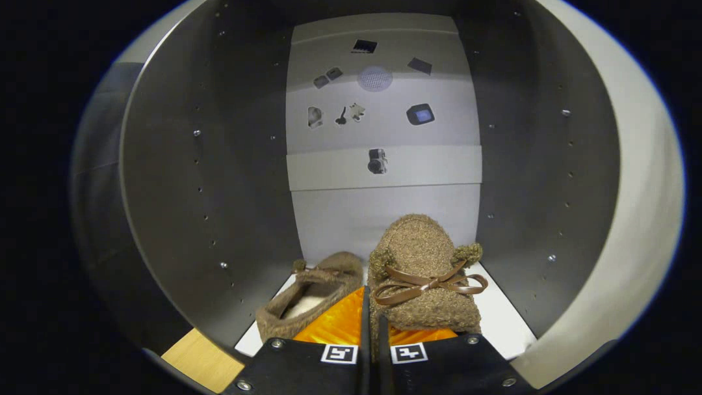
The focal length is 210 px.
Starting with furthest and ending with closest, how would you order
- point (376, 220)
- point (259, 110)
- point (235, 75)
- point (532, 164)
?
point (376, 220) → point (259, 110) → point (235, 75) → point (532, 164)

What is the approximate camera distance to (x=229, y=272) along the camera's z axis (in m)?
0.21

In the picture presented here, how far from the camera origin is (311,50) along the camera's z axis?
32.7 centimetres

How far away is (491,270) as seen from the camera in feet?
0.88

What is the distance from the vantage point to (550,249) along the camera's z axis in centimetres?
13.6

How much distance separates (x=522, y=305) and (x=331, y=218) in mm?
344

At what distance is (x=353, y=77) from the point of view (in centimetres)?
33.0

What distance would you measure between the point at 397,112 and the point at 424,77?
9.7cm

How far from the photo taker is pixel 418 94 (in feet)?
1.04

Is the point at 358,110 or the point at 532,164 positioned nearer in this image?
the point at 532,164

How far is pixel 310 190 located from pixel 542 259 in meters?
0.37

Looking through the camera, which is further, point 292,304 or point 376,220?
point 376,220

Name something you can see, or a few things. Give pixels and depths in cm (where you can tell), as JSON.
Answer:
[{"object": "glossy brown ribbon bow", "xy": [425, 284]}, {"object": "shoe cabinet", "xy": [214, 171], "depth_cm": 21.0}, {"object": "back panel", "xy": [383, 126], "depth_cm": 33.9}]

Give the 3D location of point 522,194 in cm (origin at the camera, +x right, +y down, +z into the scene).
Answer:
(20.5, -0.5, 19.7)

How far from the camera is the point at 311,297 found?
0.24 m

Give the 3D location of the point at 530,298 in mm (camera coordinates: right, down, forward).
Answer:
(201, 135, 150)

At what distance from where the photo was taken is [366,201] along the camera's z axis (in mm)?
366

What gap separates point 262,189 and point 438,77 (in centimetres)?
37.0
